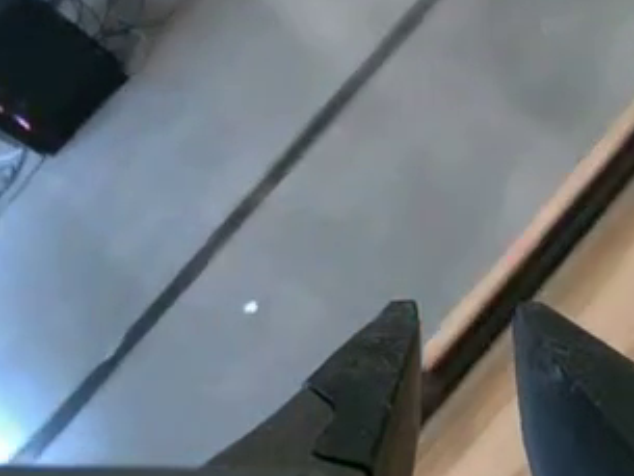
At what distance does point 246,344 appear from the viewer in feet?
6.004

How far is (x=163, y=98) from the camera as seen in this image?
101.83 inches

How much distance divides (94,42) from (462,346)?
8.110ft

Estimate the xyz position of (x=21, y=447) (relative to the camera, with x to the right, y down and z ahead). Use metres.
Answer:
(-0.864, 0.622, 2.146)

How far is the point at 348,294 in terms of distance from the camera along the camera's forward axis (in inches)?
67.40

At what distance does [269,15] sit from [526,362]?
2508 millimetres

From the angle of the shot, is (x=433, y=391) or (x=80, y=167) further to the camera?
(x=80, y=167)

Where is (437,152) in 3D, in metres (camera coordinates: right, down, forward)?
(0.319, -0.224, 1.743)

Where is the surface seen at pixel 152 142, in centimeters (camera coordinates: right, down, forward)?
(-57.2, -34.2, 248.5)

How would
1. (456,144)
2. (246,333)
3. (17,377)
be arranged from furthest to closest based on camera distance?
(17,377) → (246,333) → (456,144)

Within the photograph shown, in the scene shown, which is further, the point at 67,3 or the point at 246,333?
the point at 67,3

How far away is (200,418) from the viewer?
5.935 feet

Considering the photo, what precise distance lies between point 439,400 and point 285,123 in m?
1.718

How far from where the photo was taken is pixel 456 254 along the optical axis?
5.173ft

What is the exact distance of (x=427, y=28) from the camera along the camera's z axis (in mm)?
1972

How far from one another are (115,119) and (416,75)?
4.312ft

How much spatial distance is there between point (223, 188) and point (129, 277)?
40.9 centimetres

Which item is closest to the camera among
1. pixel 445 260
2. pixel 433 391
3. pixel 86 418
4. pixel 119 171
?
pixel 433 391

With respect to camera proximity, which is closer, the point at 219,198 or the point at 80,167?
the point at 219,198

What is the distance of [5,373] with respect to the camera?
235.1 centimetres

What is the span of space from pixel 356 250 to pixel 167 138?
1008 mm

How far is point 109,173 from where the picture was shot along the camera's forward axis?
100.40 inches

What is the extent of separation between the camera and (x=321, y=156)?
6.496 feet
